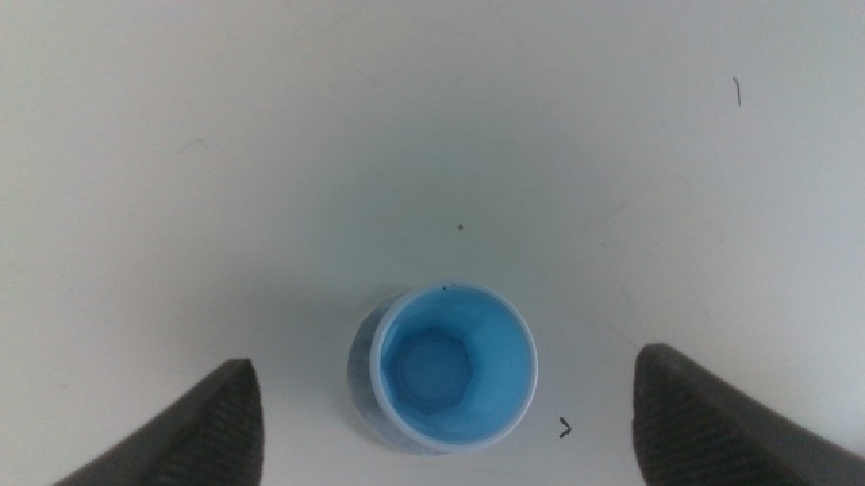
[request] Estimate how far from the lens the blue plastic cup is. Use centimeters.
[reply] 32.6
